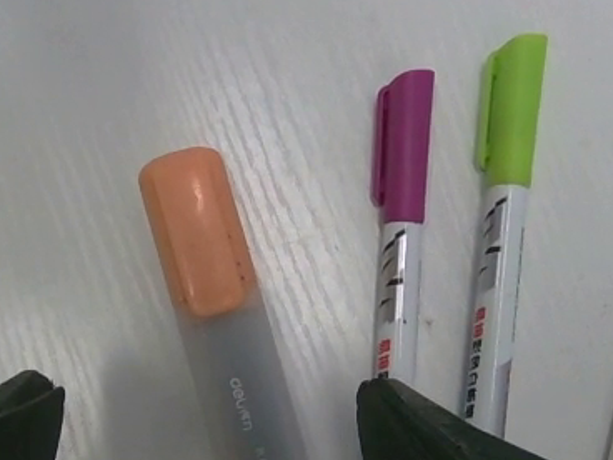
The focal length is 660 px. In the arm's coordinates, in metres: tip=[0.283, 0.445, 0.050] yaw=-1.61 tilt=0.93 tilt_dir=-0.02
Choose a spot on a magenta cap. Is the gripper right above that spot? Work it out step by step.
Magenta cap: pixel (405, 102)
Where the gripper would land: (211, 380)
Offset right in the picture ~ 0.052 m
Offset up in the picture ~ 0.075 m
Picture right, in the arm's axes = (cos(yaw), sin(yaw)) = (cos(-1.61), sin(-1.61)) = (-0.039, -0.999)
Picture up, in the arm's axes = (-sin(yaw), cos(yaw)) = (0.999, -0.039)
Move = offset right * picture right + offset up * picture up = 0.052 * (-0.039, -0.999) + 0.075 * (0.999, -0.039) = (0.073, -0.055) m
Target = tip + move = (0.283, 0.445) + (0.073, -0.055) = (0.356, 0.390) m
Distance to move = sqrt(0.073**2 + (-0.055)**2) = 0.091 m
Lined up (within 0.02 m)? 0.091 >= 0.02, so no
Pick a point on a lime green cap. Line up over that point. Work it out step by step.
Lime green cap: pixel (512, 79)
Where the gripper would land: (211, 380)
Offset right in the picture ~ 0.081 m
Offset up in the picture ~ 0.081 m
Picture right, in the arm's axes = (cos(yaw), sin(yaw)) = (cos(-1.61), sin(-1.61)) = (-0.039, -0.999)
Picture up, in the arm's axes = (-sin(yaw), cos(yaw)) = (0.999, -0.039)
Move = offset right * picture right + offset up * picture up = 0.081 * (-0.039, -0.999) + 0.081 * (0.999, -0.039) = (0.078, -0.084) m
Target = tip + move = (0.283, 0.445) + (0.078, -0.084) = (0.361, 0.361) m
Distance to move = sqrt(0.078**2 + (-0.084)**2) = 0.115 m
Lined up to begin with (within 0.02 m)? 0.115 >= 0.02, so no
